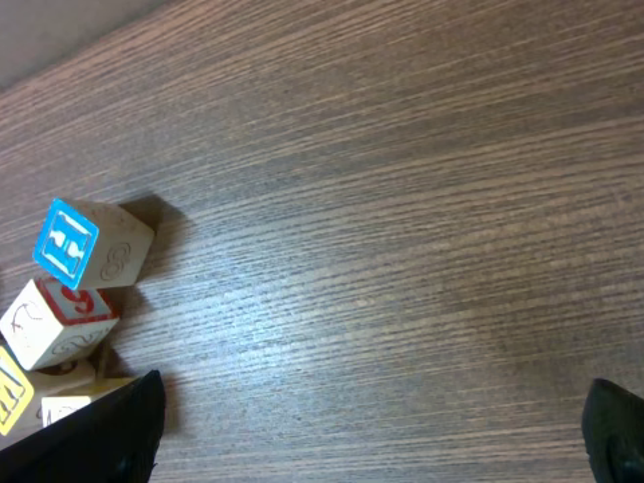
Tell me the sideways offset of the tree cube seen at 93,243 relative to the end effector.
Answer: left 11.6 centimeters
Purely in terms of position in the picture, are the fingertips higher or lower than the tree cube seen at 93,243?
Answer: lower
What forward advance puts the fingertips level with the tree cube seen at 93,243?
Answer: 8.8 centimeters
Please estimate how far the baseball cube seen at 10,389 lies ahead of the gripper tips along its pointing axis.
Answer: 7.1 centimeters
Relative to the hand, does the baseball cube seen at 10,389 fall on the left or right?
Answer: left
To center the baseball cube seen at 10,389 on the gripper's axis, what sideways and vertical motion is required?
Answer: left 16.0 centimeters and down 6.7 centimeters
